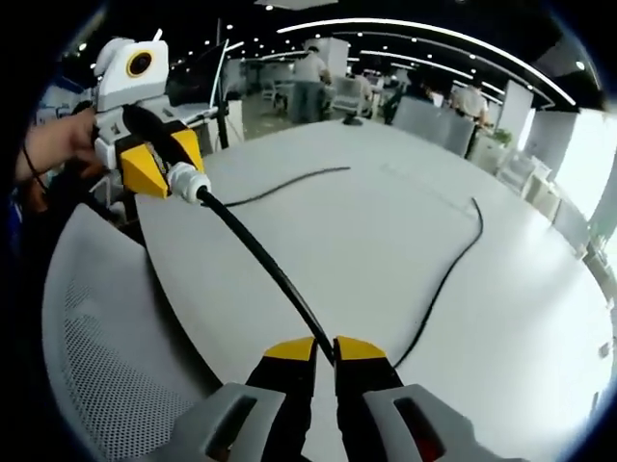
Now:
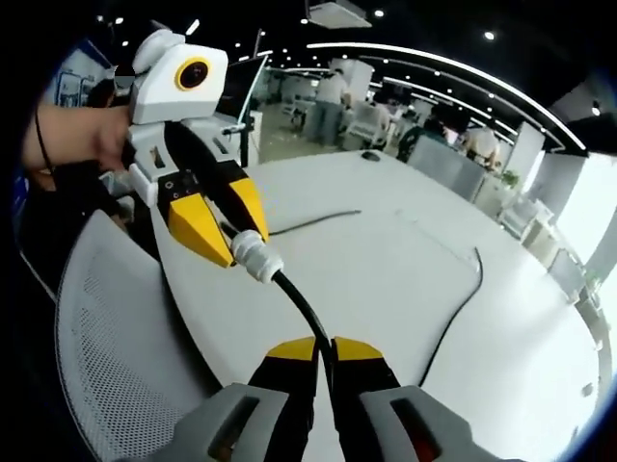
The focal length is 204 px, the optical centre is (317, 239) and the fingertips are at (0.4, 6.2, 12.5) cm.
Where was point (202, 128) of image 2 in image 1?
[154, 104]
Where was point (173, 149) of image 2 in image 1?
[128, 122]
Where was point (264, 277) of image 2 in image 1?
[190, 194]
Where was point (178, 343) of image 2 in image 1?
[165, 324]
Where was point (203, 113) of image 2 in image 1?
[155, 92]
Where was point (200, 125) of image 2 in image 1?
[152, 103]
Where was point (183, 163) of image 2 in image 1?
[135, 129]
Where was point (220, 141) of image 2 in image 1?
[168, 110]
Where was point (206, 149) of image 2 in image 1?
[155, 116]
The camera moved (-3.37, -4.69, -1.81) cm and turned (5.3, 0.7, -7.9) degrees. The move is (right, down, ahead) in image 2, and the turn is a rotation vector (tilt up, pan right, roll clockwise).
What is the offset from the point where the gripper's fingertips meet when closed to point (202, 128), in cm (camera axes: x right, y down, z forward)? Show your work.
In image 1: (154, 104)
Lens distortion: too large to triangulate
Estimated depth ≈ 13.9 cm
Right of the camera ≈ -10.1 cm
Down from the camera ≈ -9.8 cm
Offset = (right, down, depth) − fingertips = (-10.1, -9.8, 13.9) − (0.4, 6.2, 12.5) = (-10.5, -16.0, 1.4) cm
Between the fingers? no
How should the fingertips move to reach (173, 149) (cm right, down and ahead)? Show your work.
In image 1: (128, 122)
Lens distortion: too large to triangulate
Estimated depth ≈ 13.1 cm
Right of the camera ≈ -12.5 cm
Down from the camera ≈ -7.8 cm
Offset = (right, down, depth) − fingertips = (-12.5, -7.8, 13.1) − (0.4, 6.2, 12.5) = (-12.9, -14.0, 0.6) cm
Between the fingers? no
